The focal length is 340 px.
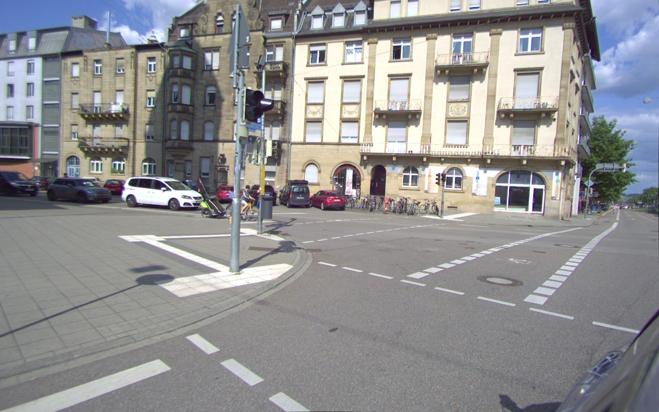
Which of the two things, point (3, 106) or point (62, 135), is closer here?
point (62, 135)

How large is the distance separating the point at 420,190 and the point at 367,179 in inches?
185

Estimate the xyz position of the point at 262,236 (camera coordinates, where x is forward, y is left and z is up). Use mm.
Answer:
(11016, 2024, -1081)

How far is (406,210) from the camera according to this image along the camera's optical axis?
25.9 m

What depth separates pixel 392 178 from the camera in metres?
30.2

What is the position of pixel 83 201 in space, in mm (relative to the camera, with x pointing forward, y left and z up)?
(20303, 14404, 39)

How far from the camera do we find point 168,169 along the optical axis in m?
37.4

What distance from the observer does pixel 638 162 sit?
46474 mm

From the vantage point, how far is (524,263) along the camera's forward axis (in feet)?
27.8

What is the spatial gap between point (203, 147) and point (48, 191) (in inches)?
633

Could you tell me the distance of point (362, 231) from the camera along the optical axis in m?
13.2

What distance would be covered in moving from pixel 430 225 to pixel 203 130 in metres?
27.7

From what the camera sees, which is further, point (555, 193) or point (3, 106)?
point (3, 106)

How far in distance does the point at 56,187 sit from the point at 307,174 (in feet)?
62.4

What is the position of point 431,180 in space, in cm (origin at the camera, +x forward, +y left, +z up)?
(2921, -913, 179)

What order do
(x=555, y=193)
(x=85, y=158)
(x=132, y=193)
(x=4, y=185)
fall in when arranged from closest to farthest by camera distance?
(x=132, y=193) → (x=4, y=185) → (x=555, y=193) → (x=85, y=158)

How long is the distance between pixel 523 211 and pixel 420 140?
387 inches

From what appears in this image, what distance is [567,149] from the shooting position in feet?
83.8

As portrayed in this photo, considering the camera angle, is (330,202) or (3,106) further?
(3,106)

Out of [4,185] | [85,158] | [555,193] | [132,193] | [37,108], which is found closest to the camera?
[132,193]

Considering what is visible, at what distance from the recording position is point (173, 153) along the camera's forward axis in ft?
118

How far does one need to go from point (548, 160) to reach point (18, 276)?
3113 centimetres

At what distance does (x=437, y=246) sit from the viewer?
1016 centimetres
